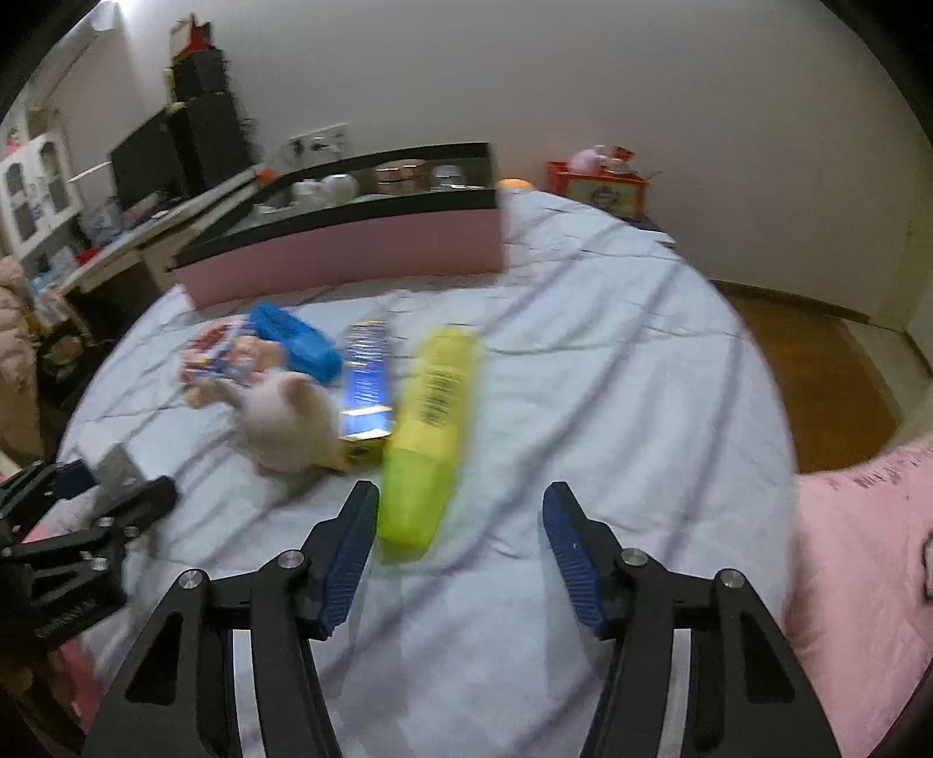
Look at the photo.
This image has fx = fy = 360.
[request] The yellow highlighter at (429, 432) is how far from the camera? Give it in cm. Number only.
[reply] 12.3
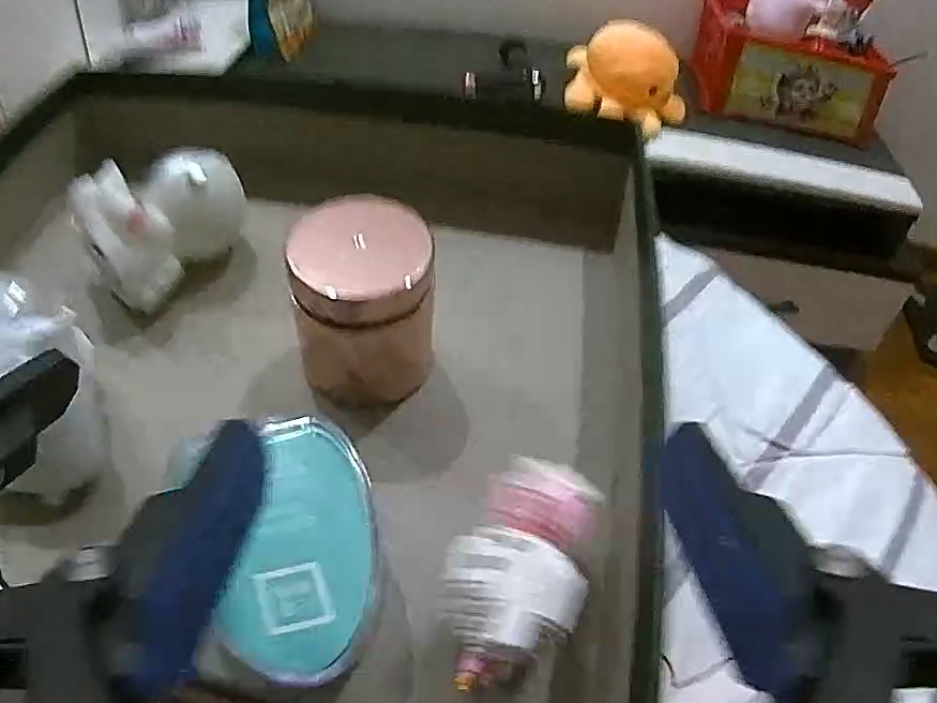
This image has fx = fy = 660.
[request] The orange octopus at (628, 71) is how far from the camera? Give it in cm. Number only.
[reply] 91.0
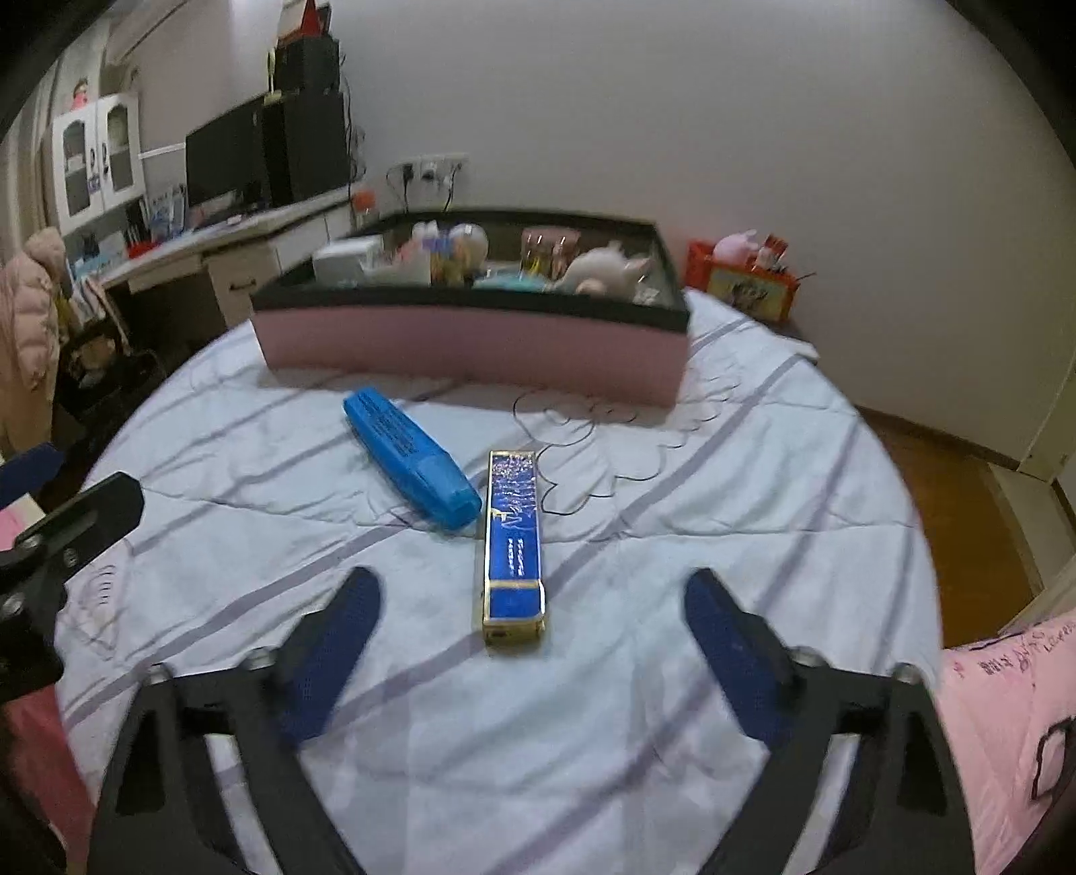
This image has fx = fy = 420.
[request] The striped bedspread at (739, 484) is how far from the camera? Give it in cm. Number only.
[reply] 17.4
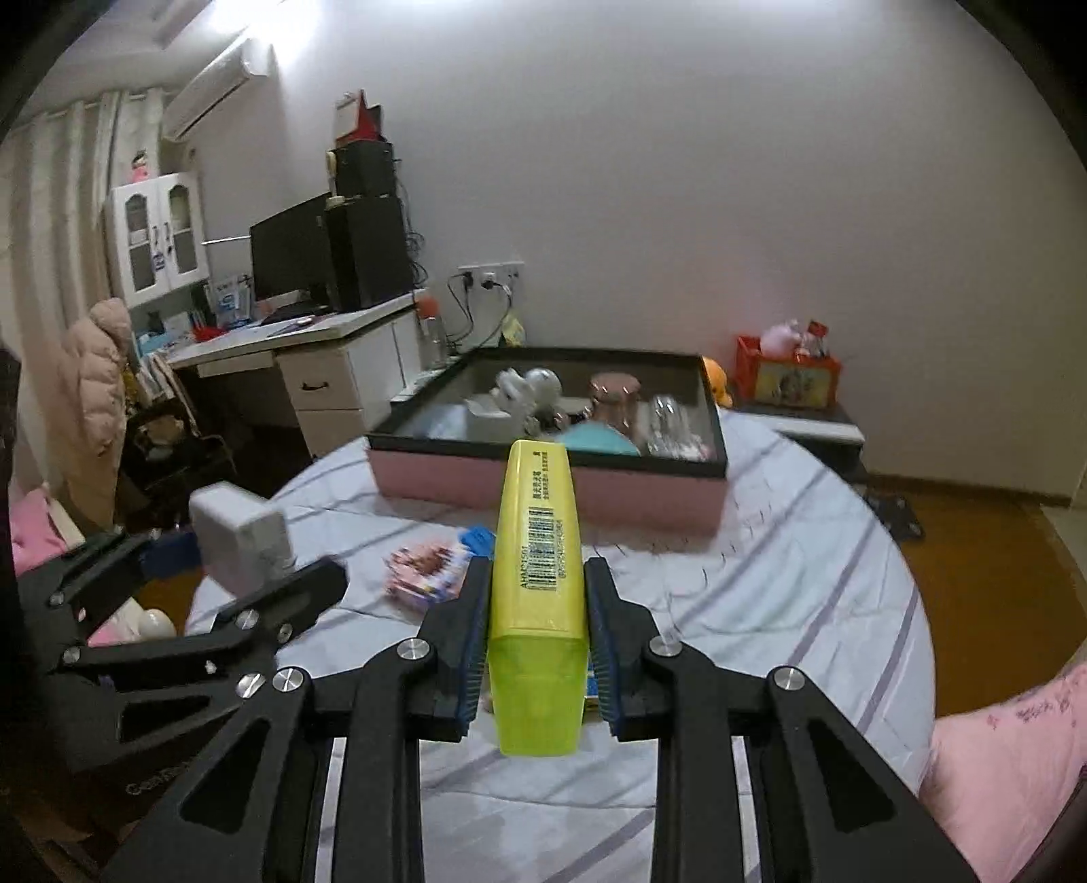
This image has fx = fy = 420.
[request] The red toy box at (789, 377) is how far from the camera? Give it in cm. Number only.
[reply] 106.6
